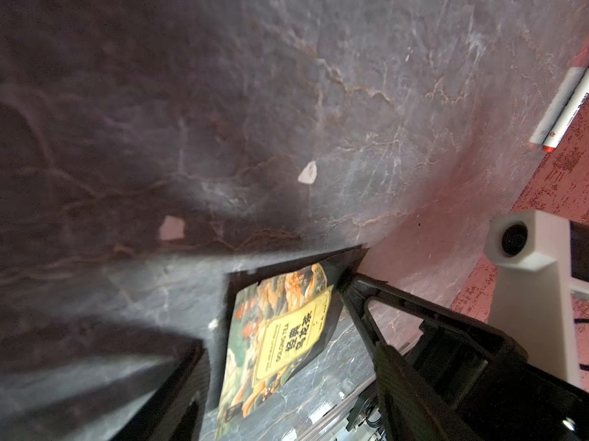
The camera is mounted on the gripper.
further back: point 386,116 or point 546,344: point 546,344
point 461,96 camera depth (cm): 14
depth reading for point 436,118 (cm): 13
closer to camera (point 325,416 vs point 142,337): point 142,337
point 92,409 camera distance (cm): 8
